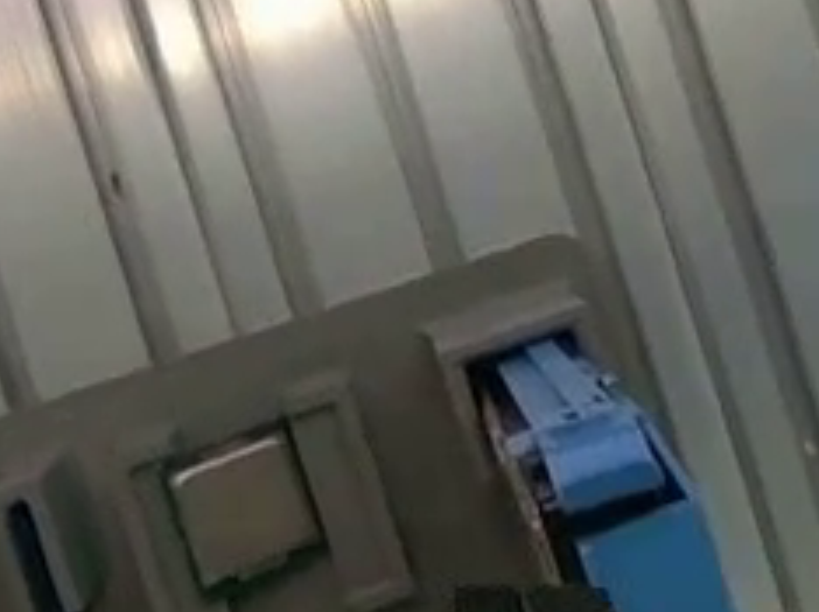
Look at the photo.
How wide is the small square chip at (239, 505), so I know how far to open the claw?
3.2 cm
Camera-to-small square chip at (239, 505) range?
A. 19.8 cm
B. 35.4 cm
B
